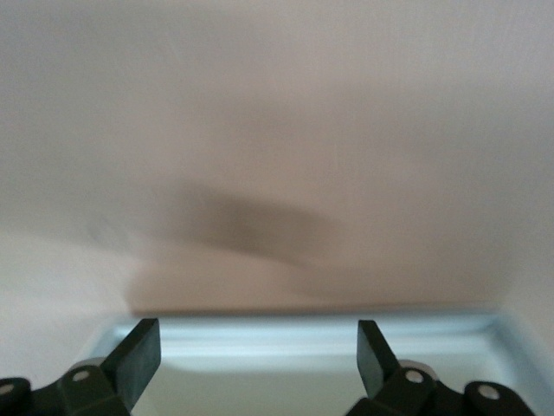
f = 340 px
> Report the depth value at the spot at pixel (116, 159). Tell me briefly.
Roughly 19.1cm from the viewpoint.
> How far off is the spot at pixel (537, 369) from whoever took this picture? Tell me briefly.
Depth: 20.4cm.
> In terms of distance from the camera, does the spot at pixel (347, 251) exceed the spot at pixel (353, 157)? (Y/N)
Y
